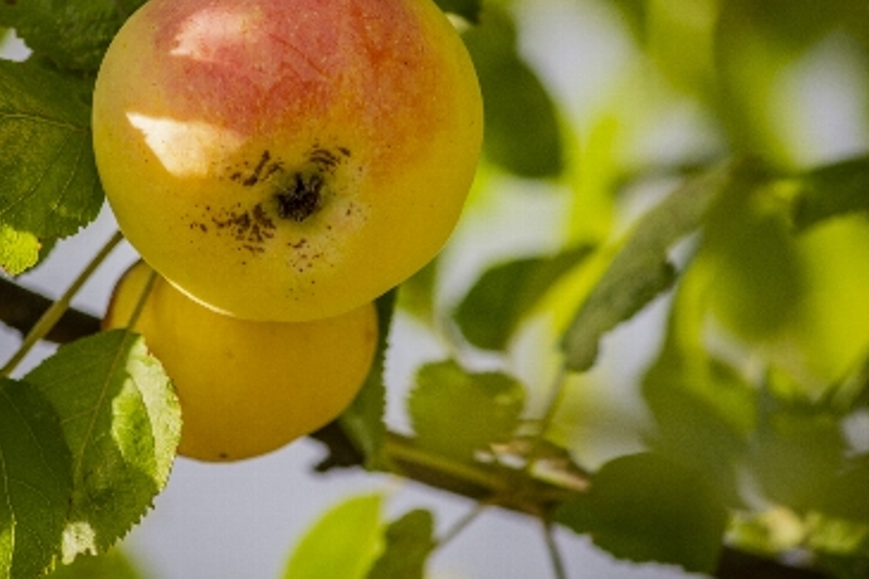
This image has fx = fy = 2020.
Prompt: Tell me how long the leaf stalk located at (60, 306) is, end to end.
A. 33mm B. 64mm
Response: A. 33mm

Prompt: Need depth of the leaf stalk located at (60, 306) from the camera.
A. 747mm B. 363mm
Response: B. 363mm

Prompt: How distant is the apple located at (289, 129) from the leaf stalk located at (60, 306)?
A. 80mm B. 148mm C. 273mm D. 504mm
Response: A. 80mm

